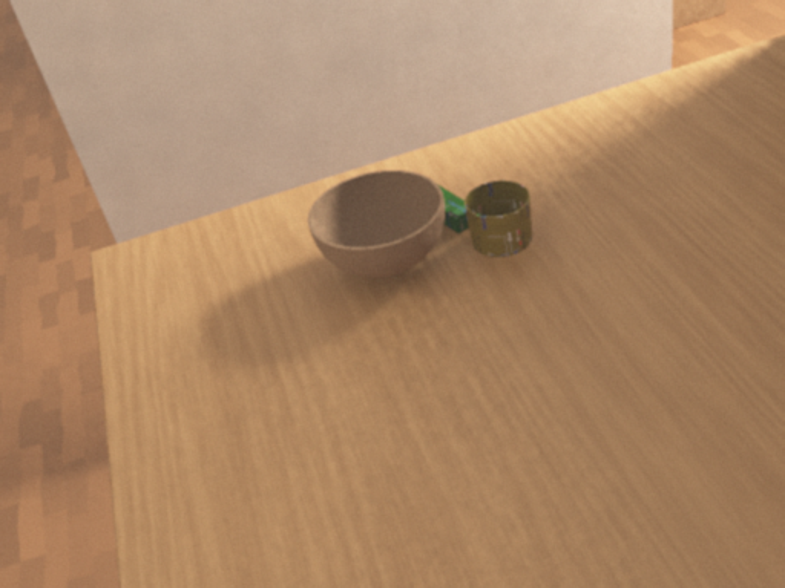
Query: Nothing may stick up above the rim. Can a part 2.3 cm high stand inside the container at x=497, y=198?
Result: Yes.
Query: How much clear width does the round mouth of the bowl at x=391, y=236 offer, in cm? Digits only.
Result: 13.0
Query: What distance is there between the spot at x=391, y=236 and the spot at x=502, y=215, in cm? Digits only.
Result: 11.7
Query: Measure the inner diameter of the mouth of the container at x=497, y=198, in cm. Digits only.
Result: 6.2
